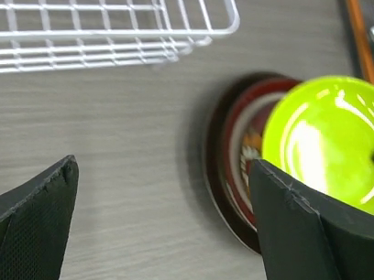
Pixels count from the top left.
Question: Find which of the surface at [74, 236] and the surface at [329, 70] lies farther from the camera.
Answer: Between the surface at [329, 70] and the surface at [74, 236], the one that lies farther from the camera is the surface at [329, 70].

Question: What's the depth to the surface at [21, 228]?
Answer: The camera is separated from the surface at [21, 228] by 9.1cm.

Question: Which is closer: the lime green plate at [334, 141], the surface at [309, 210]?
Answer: Of the surface at [309, 210] and the lime green plate at [334, 141], the one nearer the lens is the surface at [309, 210].

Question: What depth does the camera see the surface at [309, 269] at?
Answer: The estimated depth of the surface at [309, 269] from the camera is 9.2cm.

